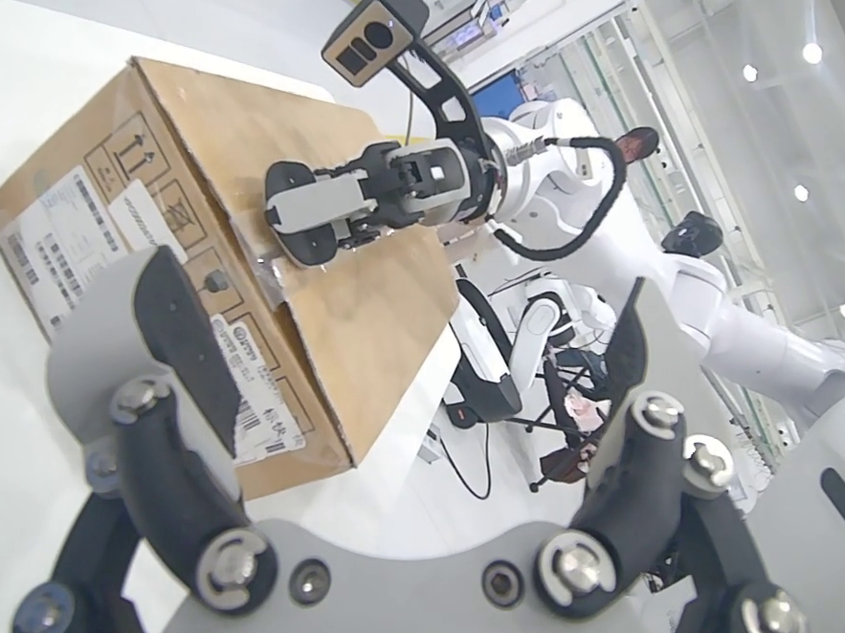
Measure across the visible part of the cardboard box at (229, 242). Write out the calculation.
True size ≈ 25.5 cm
Edge pixels: (73, 117), (407, 386)
Size in pixels = sqrt((407 - 73)^2 + (386 - 117)^2) = 429 px
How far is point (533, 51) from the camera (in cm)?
566.5
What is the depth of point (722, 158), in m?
6.01
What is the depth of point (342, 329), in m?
0.28
